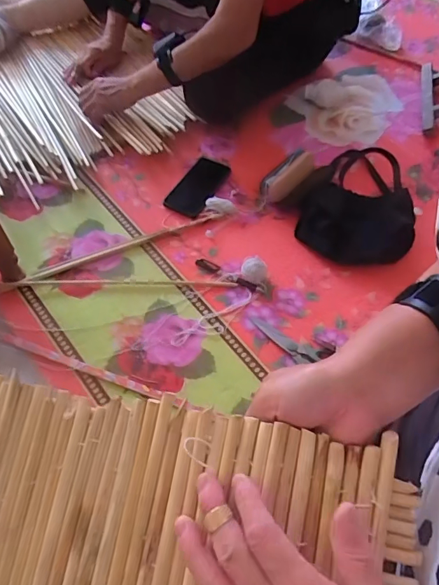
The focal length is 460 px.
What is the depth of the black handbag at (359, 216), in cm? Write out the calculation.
Edge pixels: (299, 206), (414, 206)
Actual size parallel to the image plane ≈ 23.1 cm
Apparent size = 414 - 299 = 115 px
Distance = focal length × actual size / apparent size = 460 × 23.1 / 115 = 92.4 cm
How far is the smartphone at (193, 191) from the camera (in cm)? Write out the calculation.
Edge pixels: (219, 162), (177, 214)
Actual size parallel to the image plane ≈ 13.7 cm
Apparent size = √((219 - 177)² + (214 - 162)²) = 67 px
Distance = focal length × actual size / apparent size = 460 × 13.7 / 67 = 94.1 cm
